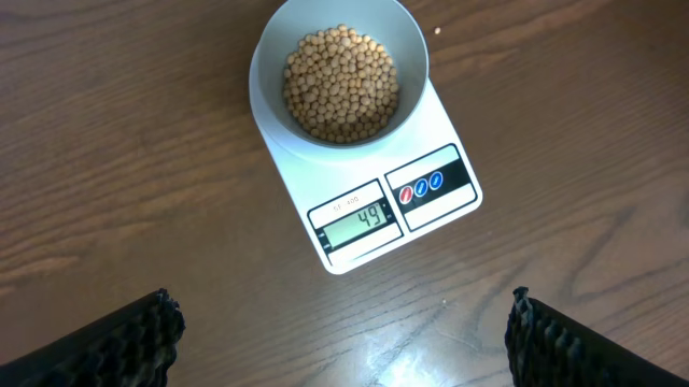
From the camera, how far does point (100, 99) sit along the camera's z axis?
12.58 inches

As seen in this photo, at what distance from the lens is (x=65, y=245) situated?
310mm

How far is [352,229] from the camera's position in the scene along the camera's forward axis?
0.298 metres

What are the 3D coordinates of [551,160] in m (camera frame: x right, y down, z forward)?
(0.191, -0.031, 0.325)

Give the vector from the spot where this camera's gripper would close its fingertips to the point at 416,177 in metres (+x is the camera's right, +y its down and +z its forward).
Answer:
(0.060, -0.047, 0.205)

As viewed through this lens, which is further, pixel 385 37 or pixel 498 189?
pixel 498 189

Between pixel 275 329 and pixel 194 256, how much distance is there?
0.097 m

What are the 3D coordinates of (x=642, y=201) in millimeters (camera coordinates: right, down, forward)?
(277, 7, 324)

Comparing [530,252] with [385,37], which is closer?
[385,37]

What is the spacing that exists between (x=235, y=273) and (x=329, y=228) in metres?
0.096

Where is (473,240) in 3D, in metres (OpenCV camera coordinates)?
(0.115, 0.042, 0.318)

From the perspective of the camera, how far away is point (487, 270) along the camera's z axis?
31.7 centimetres

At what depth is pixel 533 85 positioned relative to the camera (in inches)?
12.96

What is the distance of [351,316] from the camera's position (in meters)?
0.311

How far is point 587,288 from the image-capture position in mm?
317

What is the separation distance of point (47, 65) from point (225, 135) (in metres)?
0.179

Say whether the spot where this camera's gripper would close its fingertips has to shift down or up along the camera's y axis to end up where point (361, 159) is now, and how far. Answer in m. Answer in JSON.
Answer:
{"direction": "up", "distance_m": 0.062}

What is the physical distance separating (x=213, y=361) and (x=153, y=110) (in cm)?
23.4

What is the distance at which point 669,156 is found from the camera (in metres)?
0.327

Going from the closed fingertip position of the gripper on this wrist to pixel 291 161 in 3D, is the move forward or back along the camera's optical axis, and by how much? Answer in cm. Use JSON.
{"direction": "forward", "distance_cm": 19.7}

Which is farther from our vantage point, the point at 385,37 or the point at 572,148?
the point at 572,148

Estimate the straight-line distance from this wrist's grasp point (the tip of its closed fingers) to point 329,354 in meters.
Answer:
0.240

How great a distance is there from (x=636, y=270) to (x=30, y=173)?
56.2cm

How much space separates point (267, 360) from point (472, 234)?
21.5 centimetres

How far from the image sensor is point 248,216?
12.41 inches
